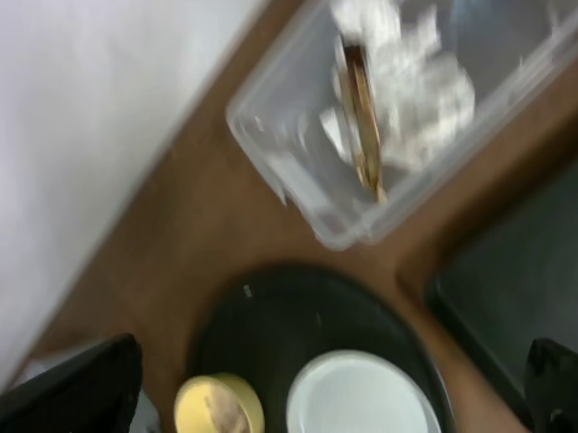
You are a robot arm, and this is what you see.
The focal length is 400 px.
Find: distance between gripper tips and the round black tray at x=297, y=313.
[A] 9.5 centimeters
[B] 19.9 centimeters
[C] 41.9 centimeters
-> [C] 41.9 centimeters
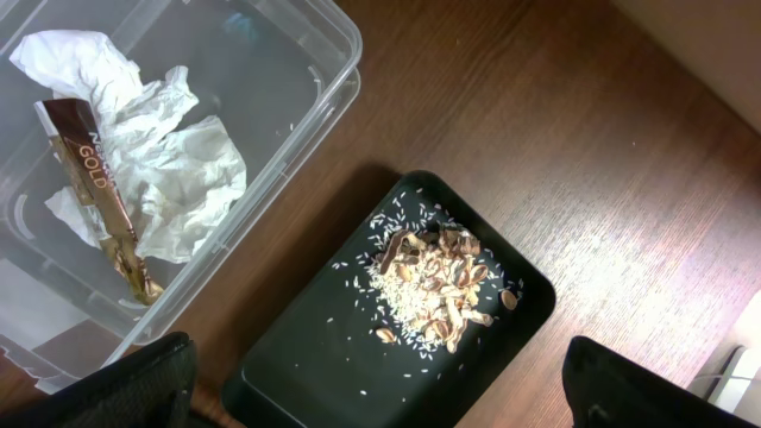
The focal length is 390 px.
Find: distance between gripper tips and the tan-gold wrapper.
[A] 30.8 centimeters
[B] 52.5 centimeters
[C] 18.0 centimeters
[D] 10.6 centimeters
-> [A] 30.8 centimeters
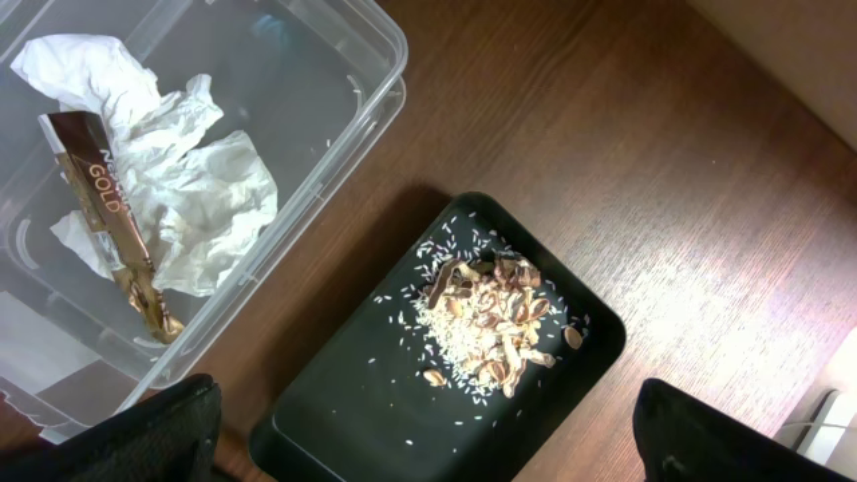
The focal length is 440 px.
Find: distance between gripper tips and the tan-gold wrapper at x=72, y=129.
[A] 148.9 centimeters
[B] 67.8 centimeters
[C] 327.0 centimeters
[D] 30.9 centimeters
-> [D] 30.9 centimeters
